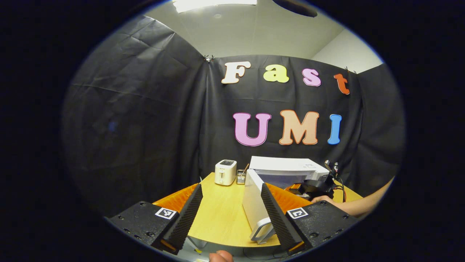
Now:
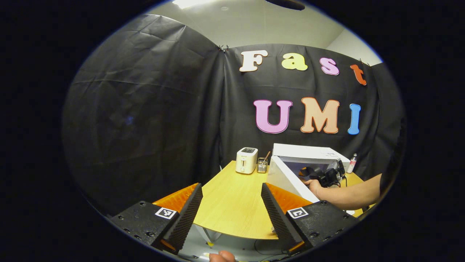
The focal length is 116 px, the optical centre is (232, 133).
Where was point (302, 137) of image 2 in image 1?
[280, 150]
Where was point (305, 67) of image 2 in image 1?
[286, 79]
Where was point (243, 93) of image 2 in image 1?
[224, 105]
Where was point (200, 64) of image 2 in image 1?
[183, 75]
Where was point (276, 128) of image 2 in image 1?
[254, 141]
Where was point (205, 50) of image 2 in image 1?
[189, 60]
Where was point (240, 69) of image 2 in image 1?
[222, 81]
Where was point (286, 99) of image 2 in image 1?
[265, 112]
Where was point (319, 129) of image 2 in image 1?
[297, 141]
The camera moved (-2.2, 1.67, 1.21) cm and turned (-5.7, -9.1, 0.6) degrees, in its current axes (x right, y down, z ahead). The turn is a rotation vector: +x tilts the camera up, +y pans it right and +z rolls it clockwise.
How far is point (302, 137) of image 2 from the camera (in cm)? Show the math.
Match in image 1: (280, 150)
Lens distortion: too large to triangulate
Estimated depth ≈ 75.9 cm
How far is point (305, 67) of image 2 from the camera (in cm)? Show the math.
Match in image 1: (286, 79)
Lens distortion: too large to triangulate
Estimated depth ≈ 68.8 cm
